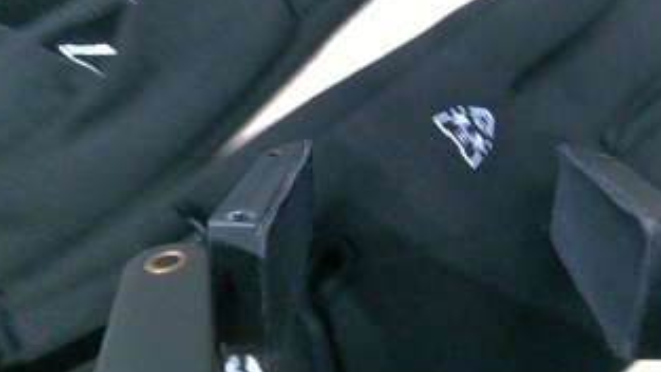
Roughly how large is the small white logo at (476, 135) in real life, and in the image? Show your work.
Physical span ≈ 1.3 cm
Endpoints: (454, 107), (490, 152)
Span in pixels = √((490 − 454)² + (152 − 107)²) = 58 px
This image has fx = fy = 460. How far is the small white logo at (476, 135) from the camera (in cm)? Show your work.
Depth = focal length × physical span / span in pixels = 460 × 1.3 / 58 = 10.3 cm
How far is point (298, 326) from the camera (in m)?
0.095
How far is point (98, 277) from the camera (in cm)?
10.0
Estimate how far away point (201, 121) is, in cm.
11.5
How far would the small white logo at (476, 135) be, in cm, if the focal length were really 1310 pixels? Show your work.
Depth = focal length × physical span / span in pixels = 1310 × 1.3 / 58 = 29.4 cm
